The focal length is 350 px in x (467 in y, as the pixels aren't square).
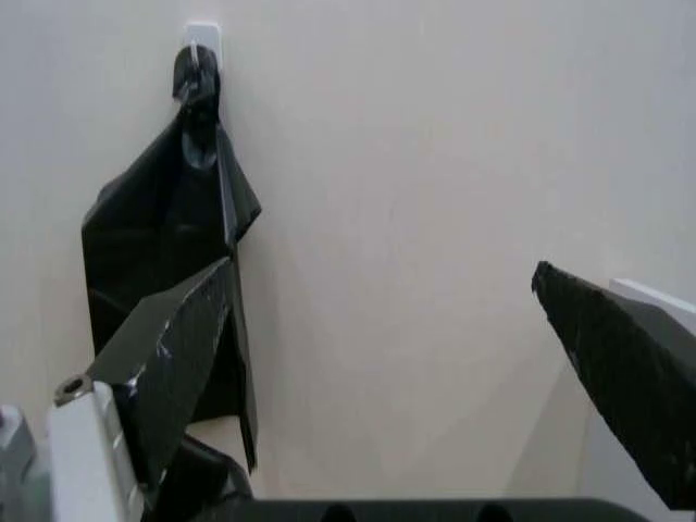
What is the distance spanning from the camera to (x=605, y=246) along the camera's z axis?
533mm

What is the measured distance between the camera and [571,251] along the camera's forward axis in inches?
21.02

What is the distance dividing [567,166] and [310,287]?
404mm

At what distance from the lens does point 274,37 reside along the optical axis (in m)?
0.487

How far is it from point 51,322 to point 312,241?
1.367ft

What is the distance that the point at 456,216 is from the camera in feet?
1.724

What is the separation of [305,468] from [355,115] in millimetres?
426

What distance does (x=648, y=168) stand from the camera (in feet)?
1.692

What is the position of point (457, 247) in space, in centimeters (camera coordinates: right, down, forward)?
(17.3, -1.7, 53.2)

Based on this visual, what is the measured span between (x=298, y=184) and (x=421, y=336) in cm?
25.7

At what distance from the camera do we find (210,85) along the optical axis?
455 mm

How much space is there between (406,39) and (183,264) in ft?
1.302

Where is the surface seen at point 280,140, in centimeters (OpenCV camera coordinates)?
(-9.1, -13.1, 50.8)

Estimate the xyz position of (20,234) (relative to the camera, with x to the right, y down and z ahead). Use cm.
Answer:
(-48.2, -3.1, 52.3)

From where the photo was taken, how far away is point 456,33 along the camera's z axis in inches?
19.21

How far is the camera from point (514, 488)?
1.937 ft

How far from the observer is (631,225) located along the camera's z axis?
0.528 m

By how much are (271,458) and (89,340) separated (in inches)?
12.50
